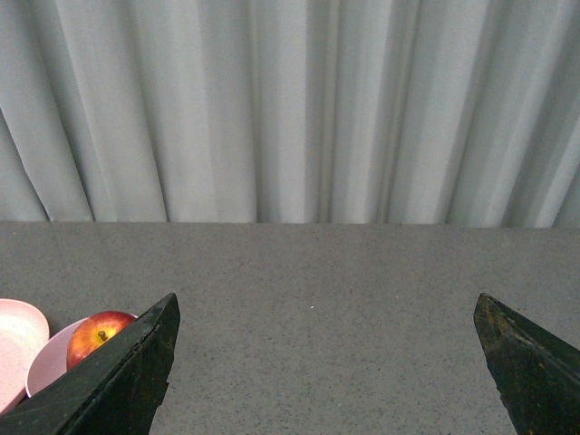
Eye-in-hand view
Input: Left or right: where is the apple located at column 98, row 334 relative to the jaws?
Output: Left
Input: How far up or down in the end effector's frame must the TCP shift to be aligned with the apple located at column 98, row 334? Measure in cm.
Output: Down 18.7 cm
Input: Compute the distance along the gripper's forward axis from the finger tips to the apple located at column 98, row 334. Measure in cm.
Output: 15.8 cm
